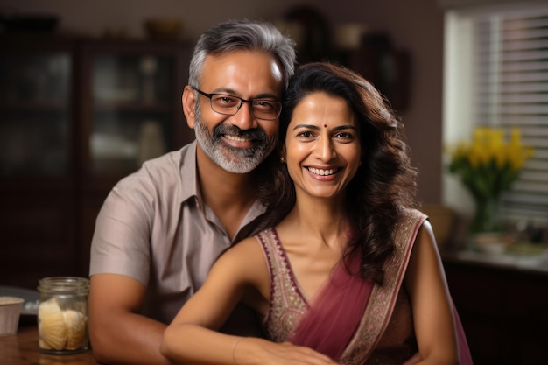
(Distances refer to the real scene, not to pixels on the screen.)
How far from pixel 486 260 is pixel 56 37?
2.76 m

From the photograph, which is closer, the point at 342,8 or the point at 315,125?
the point at 315,125

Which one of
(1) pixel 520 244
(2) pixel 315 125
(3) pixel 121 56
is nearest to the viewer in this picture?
(2) pixel 315 125

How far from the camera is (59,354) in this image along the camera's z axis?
82.7 inches

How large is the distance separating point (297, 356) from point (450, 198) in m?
3.29

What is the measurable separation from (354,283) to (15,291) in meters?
1.09

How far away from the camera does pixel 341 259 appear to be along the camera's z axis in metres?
2.07

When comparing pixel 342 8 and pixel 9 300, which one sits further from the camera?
pixel 342 8

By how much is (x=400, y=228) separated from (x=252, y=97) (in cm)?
46

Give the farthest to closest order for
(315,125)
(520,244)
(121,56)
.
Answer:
1. (121,56)
2. (520,244)
3. (315,125)

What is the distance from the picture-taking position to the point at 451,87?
4.96 meters

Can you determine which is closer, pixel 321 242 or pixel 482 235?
pixel 321 242

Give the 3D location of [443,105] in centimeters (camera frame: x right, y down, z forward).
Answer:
(94, -43, 494)

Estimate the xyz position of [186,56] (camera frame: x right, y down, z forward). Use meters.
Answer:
(-0.53, -0.77, 5.45)

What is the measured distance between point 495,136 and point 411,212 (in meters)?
2.71

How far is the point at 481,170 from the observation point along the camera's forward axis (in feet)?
15.3

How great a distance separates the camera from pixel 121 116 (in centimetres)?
545

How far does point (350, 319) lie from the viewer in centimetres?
202

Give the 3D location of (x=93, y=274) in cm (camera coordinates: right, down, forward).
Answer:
(-45, 23, 219)

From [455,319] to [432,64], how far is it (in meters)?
3.11

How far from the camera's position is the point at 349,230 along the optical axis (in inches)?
82.7

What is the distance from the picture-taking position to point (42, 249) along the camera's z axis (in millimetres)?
5223

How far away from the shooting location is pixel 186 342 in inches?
75.2
